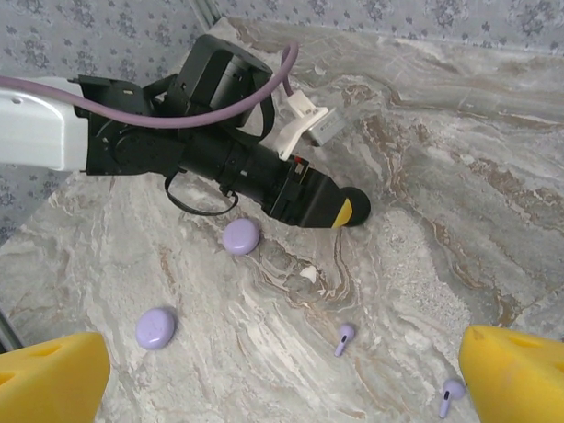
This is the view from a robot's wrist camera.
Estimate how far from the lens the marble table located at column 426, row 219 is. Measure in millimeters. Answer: 409 millimeters.
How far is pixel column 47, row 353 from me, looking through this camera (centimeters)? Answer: 7.9 centimeters.
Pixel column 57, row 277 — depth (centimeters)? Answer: 55.1 centimeters.
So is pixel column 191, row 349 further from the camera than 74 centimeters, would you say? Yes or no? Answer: No.
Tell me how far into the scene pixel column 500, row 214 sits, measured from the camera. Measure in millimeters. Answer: 384 millimeters.
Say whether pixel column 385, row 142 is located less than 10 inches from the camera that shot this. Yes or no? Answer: No.
